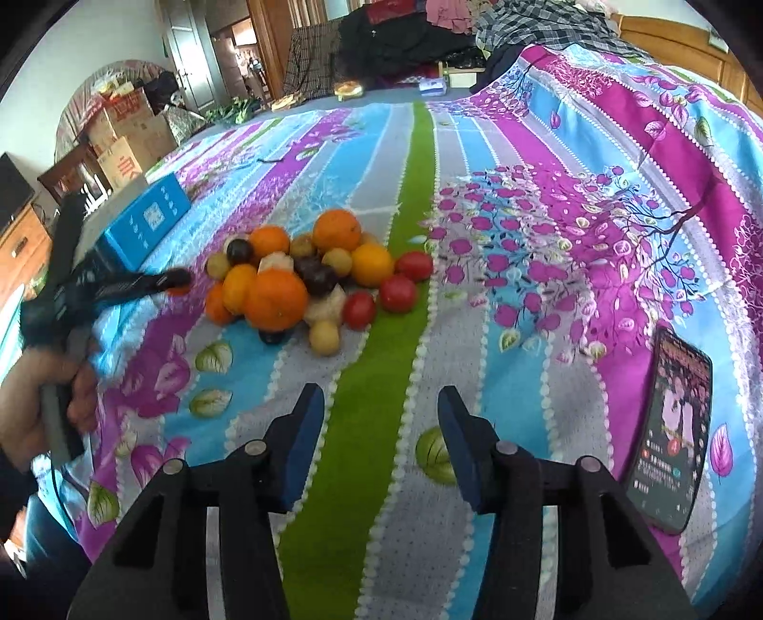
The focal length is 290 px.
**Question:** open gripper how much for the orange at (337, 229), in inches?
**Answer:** 1.6

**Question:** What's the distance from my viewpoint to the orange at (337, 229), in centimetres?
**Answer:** 23.1

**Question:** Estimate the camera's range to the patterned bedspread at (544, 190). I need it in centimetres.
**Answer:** 31.8

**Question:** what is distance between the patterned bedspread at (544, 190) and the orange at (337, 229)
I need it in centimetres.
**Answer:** 28.3

